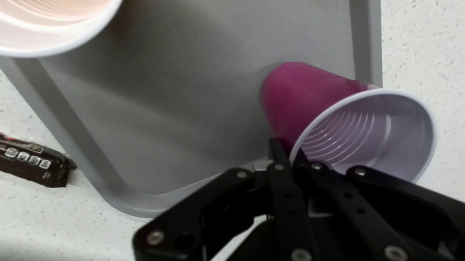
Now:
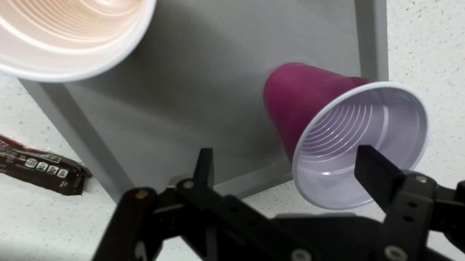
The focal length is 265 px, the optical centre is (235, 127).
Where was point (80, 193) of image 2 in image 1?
[65, 186]
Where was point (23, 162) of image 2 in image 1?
[3, 152]
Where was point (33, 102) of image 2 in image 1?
[14, 90]
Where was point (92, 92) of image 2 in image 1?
[75, 79]
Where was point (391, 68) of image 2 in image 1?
[384, 59]
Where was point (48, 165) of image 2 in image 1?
[29, 155]
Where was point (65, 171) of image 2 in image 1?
[48, 161]
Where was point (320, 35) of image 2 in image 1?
[313, 24]
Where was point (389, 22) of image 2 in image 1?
[383, 12]
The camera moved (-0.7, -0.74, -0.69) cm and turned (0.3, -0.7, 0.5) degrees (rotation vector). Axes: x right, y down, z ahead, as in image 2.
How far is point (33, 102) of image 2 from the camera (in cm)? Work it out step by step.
Same point in image 1: (14, 90)
Lens distortion: small
Without the rotation = (14, 90) rotated by (-0.3, 0.7, -0.5) degrees = (19, 94)
Shift in x = 19 - 33 = -14 px
Pixels from centre = 19 - 235 = -216 px
Depth = (focal length * move right - pixels from centre * move ahead) / shift = (265 * (-0.7) - (-216) * (-0.69)) / (-14) = (-185.5 - 149.04) / (-14) = -334.54 / (-14) = 23.9 cm
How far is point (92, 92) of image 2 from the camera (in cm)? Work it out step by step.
Same point in image 1: (75, 79)
Lens distortion: small
Without the rotation = (75, 79) rotated by (-0.3, 0.7, -0.5) degrees = (79, 82)
Shift in x = 79 - 92 = -13 px
Pixels from centre = 79 - 235 = -156 px
Depth = (focal length * move right - pixels from centre * move ahead) / shift = (265 * (-0.7) - (-156) * (-0.69)) / (-13) = (-185.5 - 107.64) / (-13) = -293.14 / (-13) = 22.5 cm
